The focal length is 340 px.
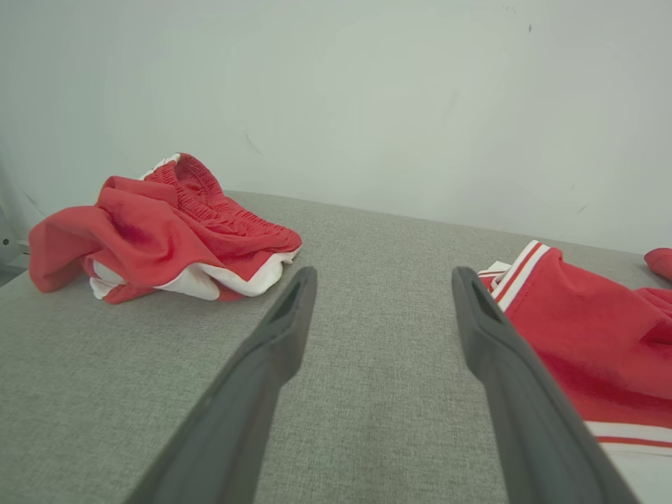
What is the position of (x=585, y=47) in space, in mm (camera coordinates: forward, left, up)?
(408, -336, 278)

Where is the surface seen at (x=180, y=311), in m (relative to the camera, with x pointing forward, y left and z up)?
(0.247, 0.104, -0.040)

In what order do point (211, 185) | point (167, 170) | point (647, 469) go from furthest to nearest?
point (211, 185) → point (167, 170) → point (647, 469)

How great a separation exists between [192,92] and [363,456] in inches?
21.75

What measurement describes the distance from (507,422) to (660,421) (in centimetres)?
19.4

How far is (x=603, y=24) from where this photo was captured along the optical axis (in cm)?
39.1

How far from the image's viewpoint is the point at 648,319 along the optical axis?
0.584 feet

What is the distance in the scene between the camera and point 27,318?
24.9cm

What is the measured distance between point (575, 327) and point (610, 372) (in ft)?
0.100

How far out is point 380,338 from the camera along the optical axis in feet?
0.740

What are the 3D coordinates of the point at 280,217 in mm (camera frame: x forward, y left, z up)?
(376, 58, 37)

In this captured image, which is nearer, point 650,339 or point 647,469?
point 647,469

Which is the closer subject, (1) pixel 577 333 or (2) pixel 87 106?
(1) pixel 577 333

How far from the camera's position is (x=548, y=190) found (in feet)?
1.666

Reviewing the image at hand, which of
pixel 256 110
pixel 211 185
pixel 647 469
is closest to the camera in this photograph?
pixel 647 469

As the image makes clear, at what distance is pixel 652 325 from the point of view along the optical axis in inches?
6.98

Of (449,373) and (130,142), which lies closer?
(449,373)

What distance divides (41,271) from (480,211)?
0.537 m

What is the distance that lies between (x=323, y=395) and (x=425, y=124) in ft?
1.406

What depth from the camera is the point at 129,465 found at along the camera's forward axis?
0.166 metres

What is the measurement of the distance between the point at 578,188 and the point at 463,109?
231 millimetres

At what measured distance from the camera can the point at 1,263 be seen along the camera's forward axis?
28.04 inches

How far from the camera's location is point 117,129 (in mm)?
587
